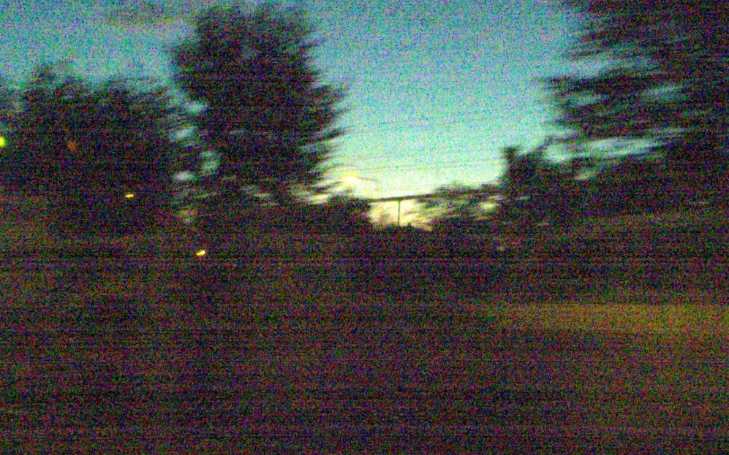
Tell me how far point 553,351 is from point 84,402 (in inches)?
178

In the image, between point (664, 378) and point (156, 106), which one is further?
point (156, 106)

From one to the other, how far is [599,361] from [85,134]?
22.5 m

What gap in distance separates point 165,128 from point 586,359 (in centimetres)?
2225

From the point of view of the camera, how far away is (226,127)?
69.1ft

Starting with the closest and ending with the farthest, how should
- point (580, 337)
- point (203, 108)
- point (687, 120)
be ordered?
point (580, 337), point (687, 120), point (203, 108)

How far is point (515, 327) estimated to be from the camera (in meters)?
5.00

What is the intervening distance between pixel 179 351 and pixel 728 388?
4.33 m

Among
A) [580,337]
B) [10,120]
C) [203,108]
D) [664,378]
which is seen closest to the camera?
[664,378]

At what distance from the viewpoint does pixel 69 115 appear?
22.7 m

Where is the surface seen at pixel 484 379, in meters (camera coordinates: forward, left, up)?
(4.65, -0.79, -0.96)

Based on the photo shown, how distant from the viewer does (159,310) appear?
20.5 feet

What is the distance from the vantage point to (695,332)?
4.47m

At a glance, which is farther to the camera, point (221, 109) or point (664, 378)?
point (221, 109)

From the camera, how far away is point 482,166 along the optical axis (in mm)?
26022

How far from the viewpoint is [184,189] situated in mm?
24362

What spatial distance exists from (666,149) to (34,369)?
12.2 metres

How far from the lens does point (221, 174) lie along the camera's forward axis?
22.6 metres

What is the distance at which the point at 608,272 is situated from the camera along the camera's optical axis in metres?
7.92

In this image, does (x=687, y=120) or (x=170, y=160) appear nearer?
(x=687, y=120)

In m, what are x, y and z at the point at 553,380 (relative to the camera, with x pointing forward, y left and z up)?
(4.56, -1.22, -0.95)

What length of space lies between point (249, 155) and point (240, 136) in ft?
10.9

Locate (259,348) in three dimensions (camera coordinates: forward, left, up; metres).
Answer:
(6.16, 0.90, -1.00)
